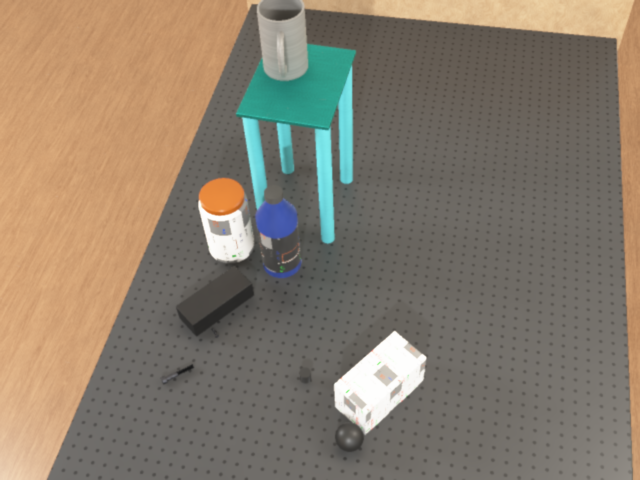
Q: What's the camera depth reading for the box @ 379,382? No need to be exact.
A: 1.1 metres
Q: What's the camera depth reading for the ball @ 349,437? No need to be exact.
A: 1.1 metres
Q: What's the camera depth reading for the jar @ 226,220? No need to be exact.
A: 1.3 metres
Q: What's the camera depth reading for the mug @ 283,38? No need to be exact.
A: 1.2 metres
